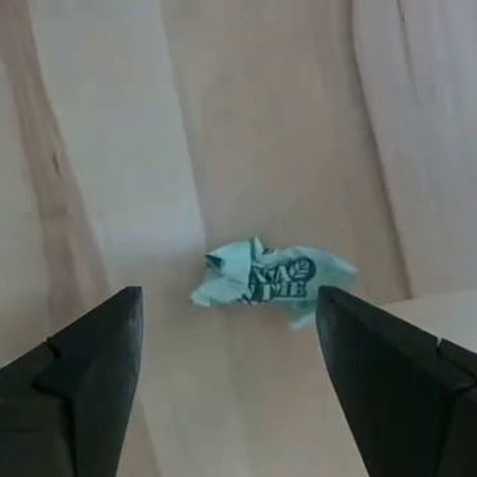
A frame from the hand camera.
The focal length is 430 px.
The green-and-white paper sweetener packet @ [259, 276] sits 1.9 centimeters from the gripper's fingertips.
